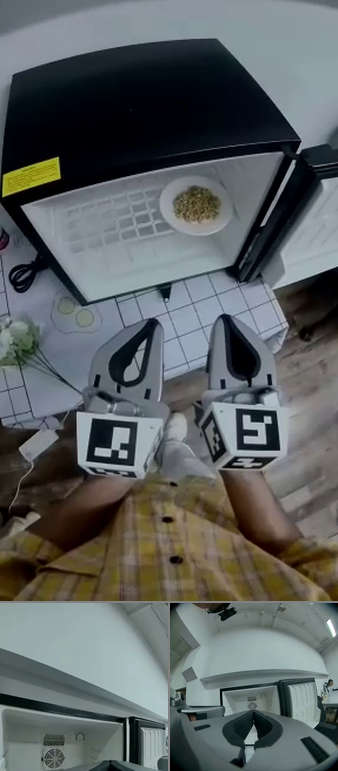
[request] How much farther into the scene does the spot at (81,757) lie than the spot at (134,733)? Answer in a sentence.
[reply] It's 0.120 m farther away.
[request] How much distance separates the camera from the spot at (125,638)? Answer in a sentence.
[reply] The depth is 1.231 m.
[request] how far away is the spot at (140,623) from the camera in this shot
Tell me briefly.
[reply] Close to 1.756 m.
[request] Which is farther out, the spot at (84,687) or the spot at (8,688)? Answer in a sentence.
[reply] The spot at (84,687), it's more distant.
